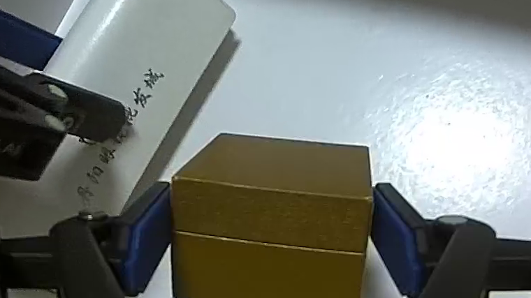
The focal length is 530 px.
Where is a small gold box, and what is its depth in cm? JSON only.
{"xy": [273, 218], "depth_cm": 12.6}
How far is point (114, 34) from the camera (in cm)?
20.2
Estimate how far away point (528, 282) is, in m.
0.09
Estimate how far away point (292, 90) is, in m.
0.23
